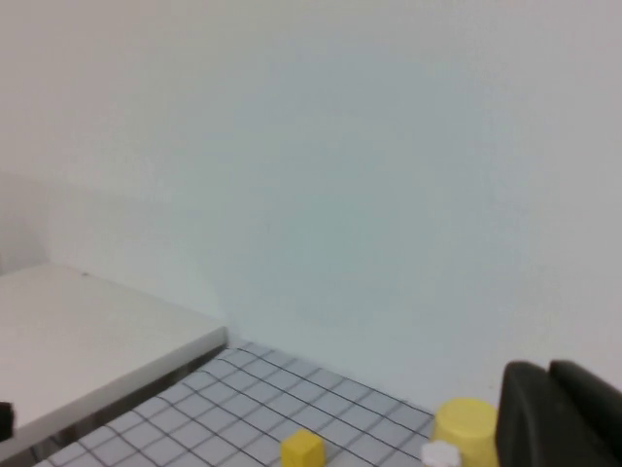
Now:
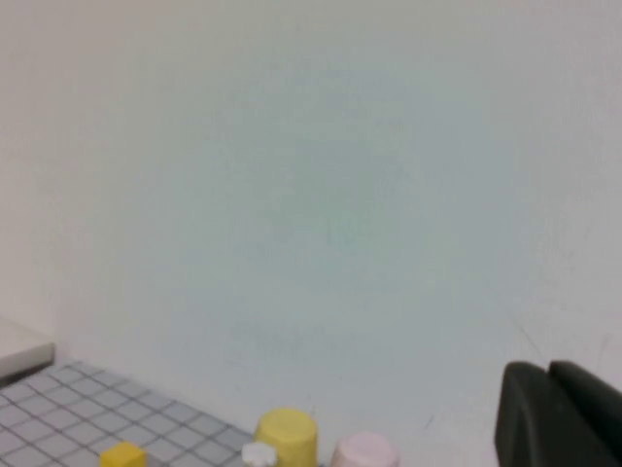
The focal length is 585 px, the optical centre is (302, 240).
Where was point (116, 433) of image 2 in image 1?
[292, 416]
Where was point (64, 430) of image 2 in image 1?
[245, 417]
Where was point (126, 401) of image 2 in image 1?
[298, 381]
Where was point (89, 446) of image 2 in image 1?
[269, 432]
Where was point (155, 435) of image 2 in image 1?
[329, 416]
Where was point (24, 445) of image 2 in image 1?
[211, 435]
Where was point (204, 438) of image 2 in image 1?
[379, 416]
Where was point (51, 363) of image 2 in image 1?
[225, 346]
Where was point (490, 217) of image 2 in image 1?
out of view
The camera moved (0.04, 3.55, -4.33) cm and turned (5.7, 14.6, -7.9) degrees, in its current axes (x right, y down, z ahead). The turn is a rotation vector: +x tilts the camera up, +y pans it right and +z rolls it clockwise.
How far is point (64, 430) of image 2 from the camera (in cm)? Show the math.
Same point in image 1: (245, 417)
Lens distortion: small
Corrected for the turn = (245, 417) rotated by (-5.7, -14.6, 7.9) degrees = (51, 476)
Parallax in y = 476 - 430 = 46 px
Pixels from centre = 476 - 240 = 236 px
Depth = (focal length · move down - pixels from centre · move ahead) / parallax = (585 · 3.55 - 236 · (-4.33)) / 46 = (2076.75 - (-1021.88)) / 46 = 3098.63 / 46 = 67.4 cm
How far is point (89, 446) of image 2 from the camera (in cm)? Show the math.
Same point in image 1: (269, 432)
Lens distortion: small
Corrected for the turn = (269, 432) rotated by (-5.7, -14.6, 7.9) degrees = (76, 494)
Parallax in y = 494 - 446 = 48 px
Pixels from centre = 494 - 240 = 254 px
Depth = (focal length · move down - pixels from centre · move ahead) / parallax = (585 · 3.55 - 254 · (-4.33)) / 48 = (2076.75 - (-1099.82)) / 48 = 3176.57 / 48 = 66.2 cm
